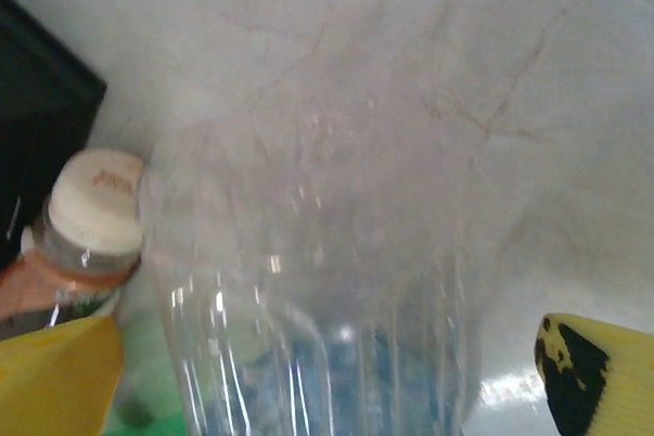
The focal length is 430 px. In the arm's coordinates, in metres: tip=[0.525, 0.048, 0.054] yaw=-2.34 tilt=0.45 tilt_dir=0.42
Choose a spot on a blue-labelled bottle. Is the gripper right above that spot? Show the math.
Blue-labelled bottle: at (315, 284)
Spot straight below the gripper: (373, 268)
Offset right in the picture ≈ -0.018 m
Offset up in the picture ≈ -0.009 m
Picture right, in the arm's axes = (cos(yaw), sin(yaw)) = (cos(-2.34), sin(-2.34)) = (-0.696, -0.718)
Picture up, in the arm's axes = (-sin(yaw), cos(yaw)) = (0.718, -0.696)
Move = offset right × picture right + offset up × picture up = -0.018 × (-0.696, -0.718) + (-0.009) × (0.718, -0.696) = (0.006, 0.019) m
Target = tip + move = (0.525, 0.048) + (0.006, 0.019) = (0.531, 0.067) m
Distance to move = √(0.006² + 0.019²) = 0.01992 m
Lined up (within 0.02 m)? 0.01992 < 0.02, so yes
